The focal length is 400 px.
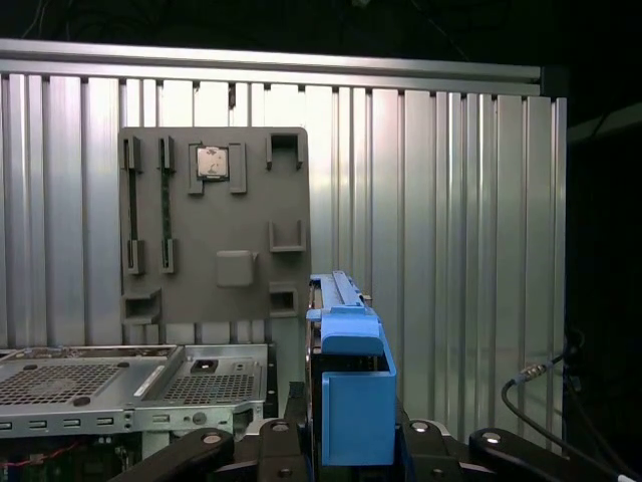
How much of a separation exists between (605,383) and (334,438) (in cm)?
173.2

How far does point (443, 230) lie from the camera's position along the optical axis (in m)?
0.485

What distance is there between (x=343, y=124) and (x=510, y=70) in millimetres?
222

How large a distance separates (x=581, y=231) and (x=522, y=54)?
663 mm

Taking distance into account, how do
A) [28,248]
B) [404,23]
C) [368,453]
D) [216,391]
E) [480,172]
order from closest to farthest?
[368,453], [216,391], [28,248], [480,172], [404,23]

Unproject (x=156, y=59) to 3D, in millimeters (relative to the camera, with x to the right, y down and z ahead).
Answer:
(-184, -209, 440)

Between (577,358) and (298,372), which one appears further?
(577,358)

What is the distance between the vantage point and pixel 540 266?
0.500 meters

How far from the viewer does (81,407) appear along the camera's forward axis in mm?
280

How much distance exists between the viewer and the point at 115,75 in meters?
0.436

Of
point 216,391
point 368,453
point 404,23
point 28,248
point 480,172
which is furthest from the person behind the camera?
point 404,23

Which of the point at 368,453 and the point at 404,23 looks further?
the point at 404,23

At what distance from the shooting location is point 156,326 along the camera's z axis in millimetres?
444

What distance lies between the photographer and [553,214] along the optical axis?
0.502 metres

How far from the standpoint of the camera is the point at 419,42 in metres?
1.336

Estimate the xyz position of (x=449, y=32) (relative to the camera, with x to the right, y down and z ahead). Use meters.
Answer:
(0.441, -0.733, 1.348)

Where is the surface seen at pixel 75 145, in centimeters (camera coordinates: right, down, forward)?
(-27.0, -11.1, 43.2)

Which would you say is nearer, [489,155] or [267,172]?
[267,172]

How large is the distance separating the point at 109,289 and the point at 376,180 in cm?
33.0

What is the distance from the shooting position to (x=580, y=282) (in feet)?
4.621

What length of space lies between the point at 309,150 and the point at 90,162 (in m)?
0.244

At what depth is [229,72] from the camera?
1.475 feet

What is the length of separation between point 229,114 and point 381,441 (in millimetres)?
422
